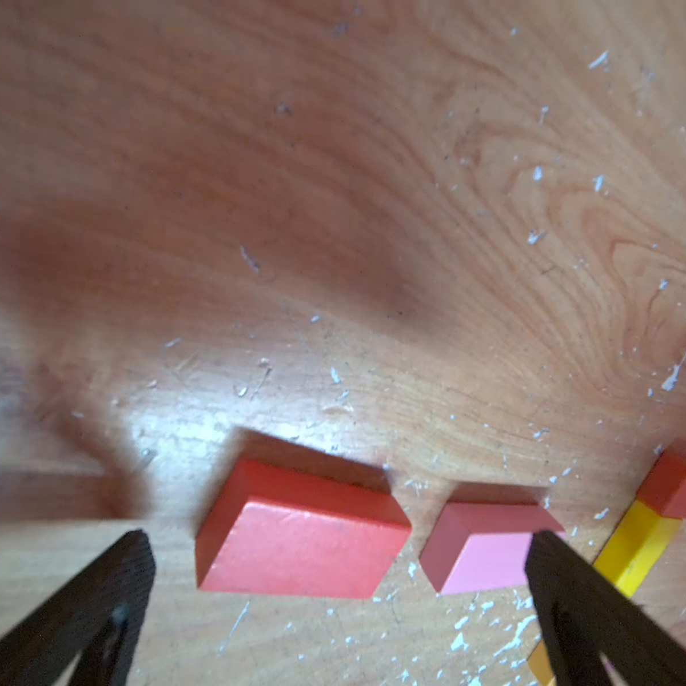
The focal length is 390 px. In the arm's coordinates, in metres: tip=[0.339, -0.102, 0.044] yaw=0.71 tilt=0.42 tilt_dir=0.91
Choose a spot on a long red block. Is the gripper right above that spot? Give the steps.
Long red block: pixel (298, 534)
Going straight down, the gripper lands at: (318, 510)
Error right in the picture ≈ -0.006 m
Error up in the picture ≈ -0.005 m
Picture right, in the arm's axes = (cos(yaw), sin(yaw)) = (cos(0.71), sin(0.71)) = (0.758, 0.652)
Picture up, in the arm's axes = (-sin(yaw), cos(yaw)) = (-0.652, 0.758)
Move = error right · picture right + error up · picture up = -0.006 · (0.758, 0.652) + (-0.005) · (-0.652, 0.758) = (-0.001, -0.008) m
Target = tip + move = (0.339, -0.102) + (-0.001, -0.008) = (0.338, -0.110) m
Length of the move = √((-0.001)² + (-0.008)²) = 0.008 m
Lined up (within 0.02 m)? 0.008 < 0.02, so yes
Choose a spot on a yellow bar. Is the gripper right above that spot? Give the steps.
Yellow bar: pixel (645, 532)
Going straight down, the gripper lands at: (318, 510)
Error right in the picture ≈ 0.188 m
Error up in the picture ≈ -0.091 m
Picture right, in the arm's axes = (cos(yaw), sin(yaw)) = (cos(0.71), sin(0.71)) = (0.758, 0.652)
Picture up, in the arm's axes = (-sin(yaw), cos(yaw)) = (-0.652, 0.758)
Move = error right · picture right + error up · picture up = 0.188 · (0.758, 0.652) + (-0.091) · (-0.652, 0.758) = (0.202, 0.054) m
Target = tip + move = (0.339, -0.102) + (0.202, 0.054) = (0.541, -0.048) m
Length of the move = √(0.202² + 0.054²) = 0.209 m
Lined up (within 0.02 m)? 0.209 ≥ 0.02, so no
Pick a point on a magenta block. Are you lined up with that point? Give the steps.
Magenta block: pixel (477, 546)
Going straight down, the gripper lands at: (318, 510)
Error right in the picture ≈ 0.060 m
Error up in the picture ≈ -0.039 m
Picture right, in the arm's axes = (cos(yaw), sin(yaw)) = (cos(0.71), sin(0.71)) = (0.758, 0.652)
Picture up, in the arm's axes = (-sin(yaw), cos(yaw)) = (-0.652, 0.758)
Move = error right · picture right + error up · picture up = 0.060 · (0.758, 0.652) + (-0.039) · (-0.652, 0.758) = (0.071, 0.010) m
Target = tip + move = (0.339, -0.102) + (0.071, 0.010) = (0.410, -0.092) m
Length of the move = √(0.071² + 0.010²) = 0.072 m
Lined up (within 0.02 m)? 0.072 ≥ 0.02, so no
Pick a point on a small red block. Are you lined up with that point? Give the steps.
Small red block: pixel (683, 487)
Going straight down, the gripper lands at: (318, 510)
Error right in the picture ≈ 0.202 m
Error up in the picture ≈ -0.064 m (measured in the arm's xy plane; from this camera angle, the point appears above the landing spot)
Picture right, in the arm's axes = (cos(yaw), sin(yaw)) = (cos(0.71), sin(0.71)) = (0.758, 0.652)
Picture up, in the arm's axes = (-sin(yaw), cos(yaw)) = (-0.652, 0.758)
Move = error right · picture right + error up · picture up = 0.202 · (0.758, 0.652) + (-0.064) · (-0.652, 0.758) = (0.195, 0.083) m
Target = tip + move = (0.339, -0.102) + (0.195, 0.083) = (0.534, -0.019) m
Length of the move = √(0.195² + 0.083²) = 0.212 m
Lined up (within 0.02 m)? 0.212 ≥ 0.02, so no
